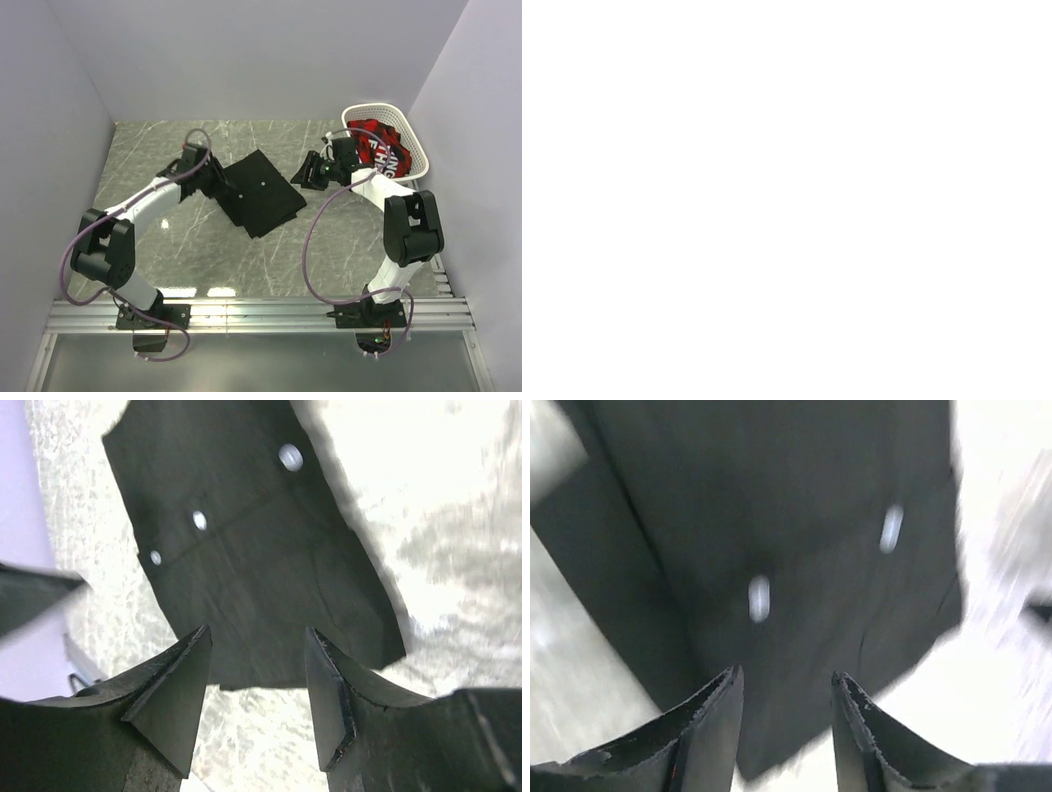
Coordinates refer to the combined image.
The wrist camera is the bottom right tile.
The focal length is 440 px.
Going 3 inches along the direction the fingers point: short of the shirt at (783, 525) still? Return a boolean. true
